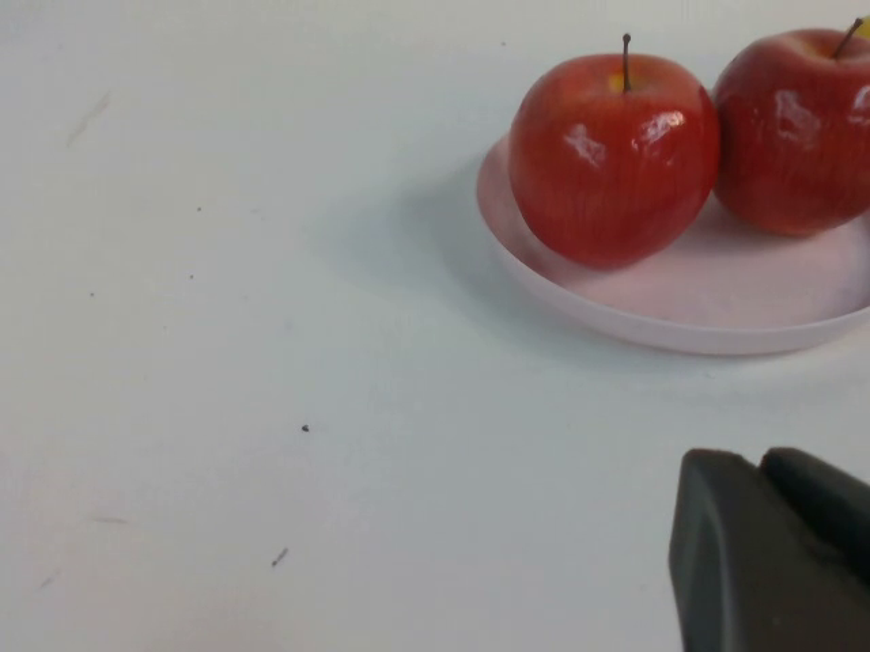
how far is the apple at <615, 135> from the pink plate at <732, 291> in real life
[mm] roughly 85 mm
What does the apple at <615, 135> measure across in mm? roughly 80 mm
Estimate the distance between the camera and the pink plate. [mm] roughly 327 mm
